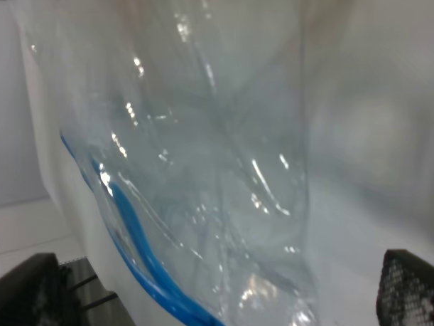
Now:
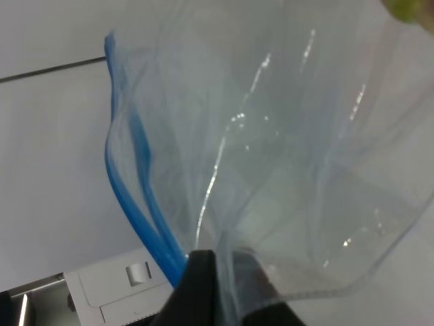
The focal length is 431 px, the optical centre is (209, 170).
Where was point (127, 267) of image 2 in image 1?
out of view
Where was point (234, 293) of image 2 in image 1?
on the gripper
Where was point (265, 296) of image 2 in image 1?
on the gripper
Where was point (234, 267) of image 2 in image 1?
on the gripper
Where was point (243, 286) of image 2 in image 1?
on the gripper
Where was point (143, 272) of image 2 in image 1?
out of view
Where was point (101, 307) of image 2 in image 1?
out of view
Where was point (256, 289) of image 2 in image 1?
on the gripper
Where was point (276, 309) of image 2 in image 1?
on the gripper
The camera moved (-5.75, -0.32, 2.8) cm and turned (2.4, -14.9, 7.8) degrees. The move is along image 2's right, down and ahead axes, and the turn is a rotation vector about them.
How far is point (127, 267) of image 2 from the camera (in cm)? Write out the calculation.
In image 1: out of view, so can't triangulate
Estimated depth ≈ 137.2 cm
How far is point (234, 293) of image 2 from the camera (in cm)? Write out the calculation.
In image 1: it moves with the camera, so can't triangulate
Estimated depth ≈ 9.7 cm
